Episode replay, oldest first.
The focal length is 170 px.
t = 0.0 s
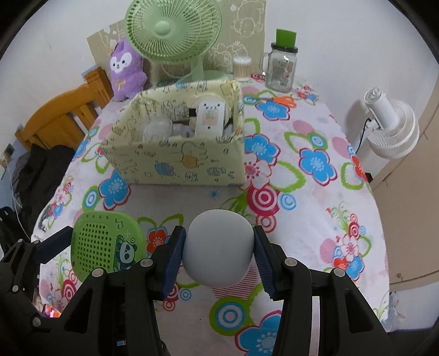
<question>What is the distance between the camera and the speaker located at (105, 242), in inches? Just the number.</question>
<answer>4.4</answer>
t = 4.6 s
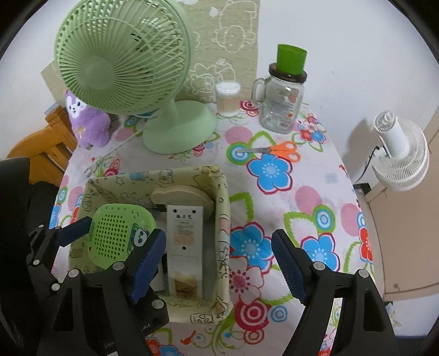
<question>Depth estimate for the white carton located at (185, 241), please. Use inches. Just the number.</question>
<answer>7.3</answer>
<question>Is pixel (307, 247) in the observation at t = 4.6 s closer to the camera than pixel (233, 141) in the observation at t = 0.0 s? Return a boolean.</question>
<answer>false</answer>
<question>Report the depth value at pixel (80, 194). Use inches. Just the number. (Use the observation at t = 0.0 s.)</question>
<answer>10.7</answer>
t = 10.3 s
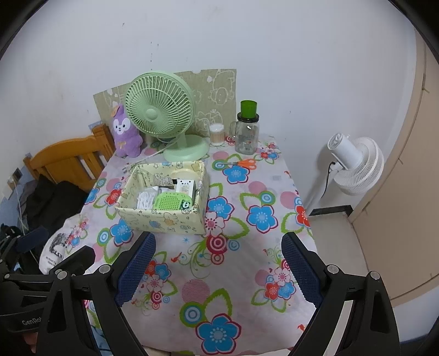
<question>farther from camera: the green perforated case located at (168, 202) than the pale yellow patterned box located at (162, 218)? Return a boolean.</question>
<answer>true</answer>
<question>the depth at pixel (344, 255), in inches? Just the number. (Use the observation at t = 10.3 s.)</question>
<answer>37.5</answer>
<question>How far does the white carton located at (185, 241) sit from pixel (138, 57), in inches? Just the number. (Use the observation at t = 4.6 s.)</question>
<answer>8.3</answer>
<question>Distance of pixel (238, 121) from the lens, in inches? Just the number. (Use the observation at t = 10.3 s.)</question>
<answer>20.5</answer>
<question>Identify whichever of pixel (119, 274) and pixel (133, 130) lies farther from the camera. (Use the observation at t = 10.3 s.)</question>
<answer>pixel (133, 130)</answer>
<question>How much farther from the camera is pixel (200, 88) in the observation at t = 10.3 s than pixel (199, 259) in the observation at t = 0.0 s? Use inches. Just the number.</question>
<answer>17.4</answer>
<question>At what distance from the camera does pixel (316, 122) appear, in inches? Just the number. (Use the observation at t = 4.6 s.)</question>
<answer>14.0</answer>
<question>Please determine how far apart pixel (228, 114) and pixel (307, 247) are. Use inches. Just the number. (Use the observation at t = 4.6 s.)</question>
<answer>12.6</answer>
